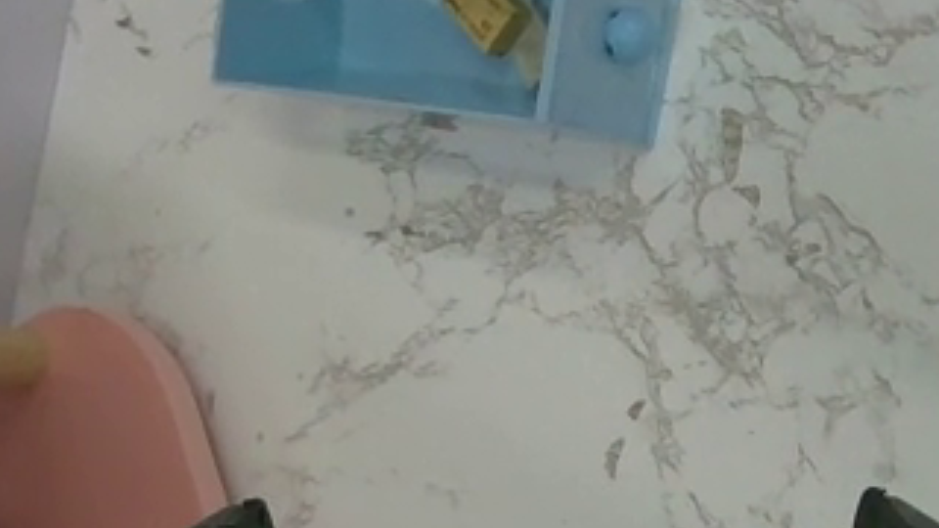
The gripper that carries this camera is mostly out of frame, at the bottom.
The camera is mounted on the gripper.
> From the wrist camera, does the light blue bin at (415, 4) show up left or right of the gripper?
From what I can see, left.
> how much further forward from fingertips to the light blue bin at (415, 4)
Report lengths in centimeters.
Still 35.5 centimeters.
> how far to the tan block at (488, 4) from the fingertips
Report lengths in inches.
Estimated at 13.2 inches.
